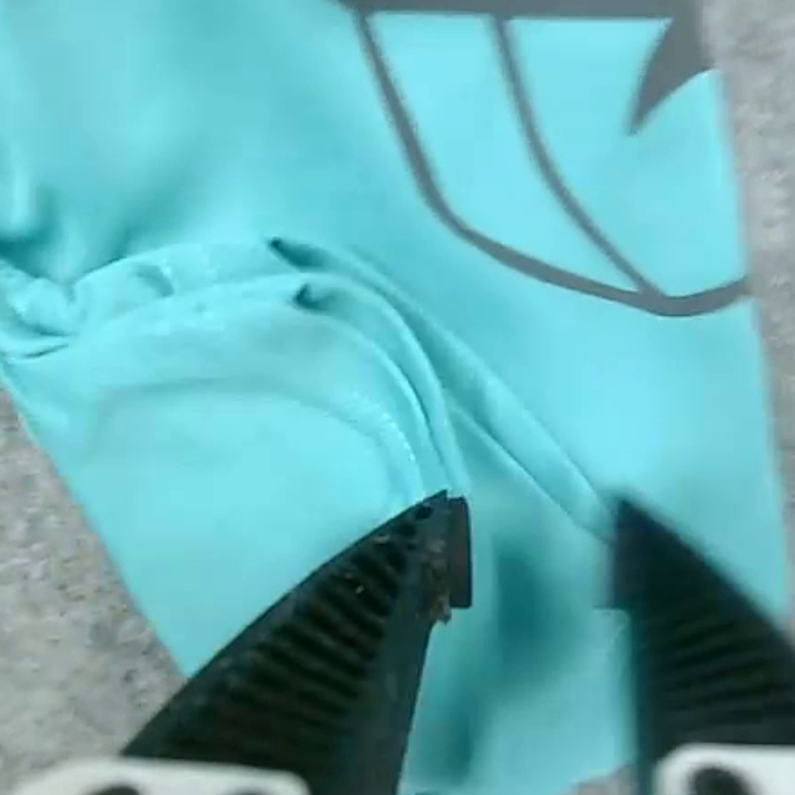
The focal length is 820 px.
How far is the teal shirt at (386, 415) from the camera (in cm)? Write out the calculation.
Real size: about 14.4 cm
Edges: (20, 415), (765, 415)
Apparent size = 765 - 20 = 745 px
Distance from the camera = focal length * real size / apparent size = 820 * 14.4 / 745 = 15.8 cm
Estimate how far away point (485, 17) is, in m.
0.15
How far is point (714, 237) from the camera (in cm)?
16.8
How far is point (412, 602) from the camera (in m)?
0.11
